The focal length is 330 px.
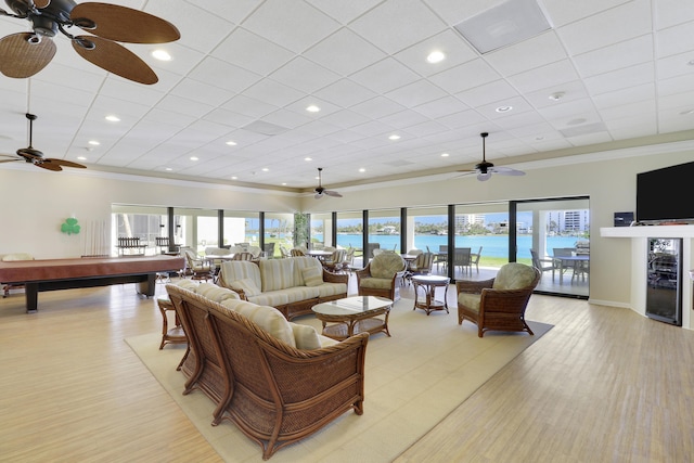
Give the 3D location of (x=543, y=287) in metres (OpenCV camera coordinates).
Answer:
(4.70, 1.35, 7.76)

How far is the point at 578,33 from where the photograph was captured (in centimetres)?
294

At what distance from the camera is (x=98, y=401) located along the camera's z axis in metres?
2.86

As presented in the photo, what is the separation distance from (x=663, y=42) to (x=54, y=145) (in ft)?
32.1

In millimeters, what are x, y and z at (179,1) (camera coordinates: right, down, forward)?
(-1310, -1797, 2541)

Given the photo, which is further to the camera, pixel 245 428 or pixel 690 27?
pixel 690 27

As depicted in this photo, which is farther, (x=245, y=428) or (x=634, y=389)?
(x=634, y=389)

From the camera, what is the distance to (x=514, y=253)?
7996mm

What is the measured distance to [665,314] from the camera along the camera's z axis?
5324mm

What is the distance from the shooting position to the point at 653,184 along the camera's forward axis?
18.5 feet

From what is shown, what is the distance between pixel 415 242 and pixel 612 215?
5.04m

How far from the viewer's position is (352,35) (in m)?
2.98

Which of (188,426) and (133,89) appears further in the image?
(133,89)

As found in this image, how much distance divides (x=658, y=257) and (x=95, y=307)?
10.1m

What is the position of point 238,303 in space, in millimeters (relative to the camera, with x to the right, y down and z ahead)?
(-831, 546, 2479)

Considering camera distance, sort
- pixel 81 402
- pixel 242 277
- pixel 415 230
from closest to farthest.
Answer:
pixel 81 402 < pixel 242 277 < pixel 415 230

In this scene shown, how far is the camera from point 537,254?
7754 millimetres

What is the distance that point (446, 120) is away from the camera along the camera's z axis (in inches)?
207

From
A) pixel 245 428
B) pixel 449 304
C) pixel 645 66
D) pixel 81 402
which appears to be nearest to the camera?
pixel 245 428

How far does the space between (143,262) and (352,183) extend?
6.99 meters

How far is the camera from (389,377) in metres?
3.34

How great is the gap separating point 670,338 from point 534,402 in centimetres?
328

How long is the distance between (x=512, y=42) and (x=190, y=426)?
14.3 ft
